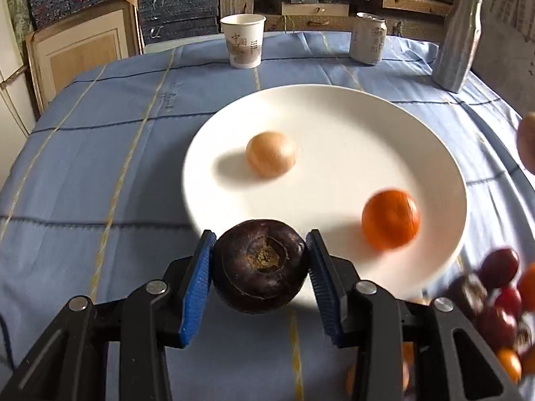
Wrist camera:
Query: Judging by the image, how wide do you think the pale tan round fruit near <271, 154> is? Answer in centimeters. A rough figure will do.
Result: 4 cm
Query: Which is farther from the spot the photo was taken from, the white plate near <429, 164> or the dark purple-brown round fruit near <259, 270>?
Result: the white plate
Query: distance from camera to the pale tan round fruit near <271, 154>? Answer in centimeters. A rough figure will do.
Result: 23 cm
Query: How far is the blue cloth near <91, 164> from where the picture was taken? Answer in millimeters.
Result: 271 mm
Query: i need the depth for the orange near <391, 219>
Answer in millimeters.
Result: 163 mm
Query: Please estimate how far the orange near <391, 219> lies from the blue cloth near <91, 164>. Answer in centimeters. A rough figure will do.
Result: 31 cm
